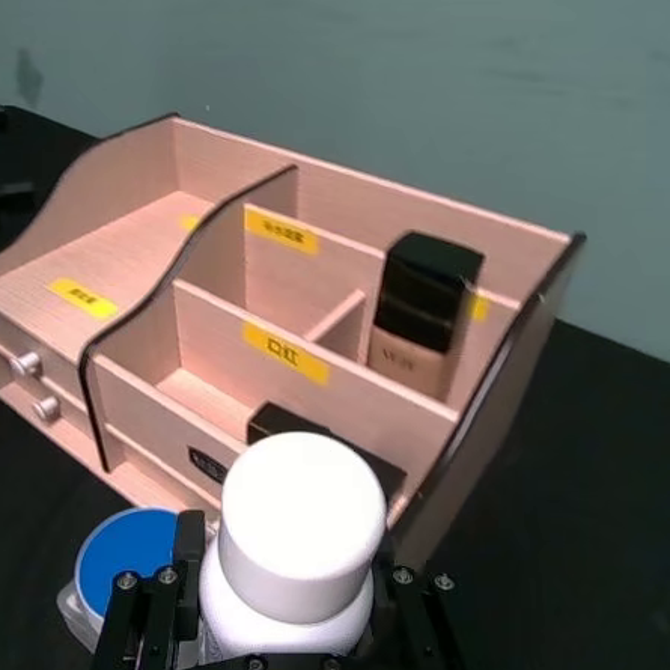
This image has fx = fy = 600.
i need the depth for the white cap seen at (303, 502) I'd say 0.121 m.
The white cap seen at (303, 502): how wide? Looks like 0.032 m.
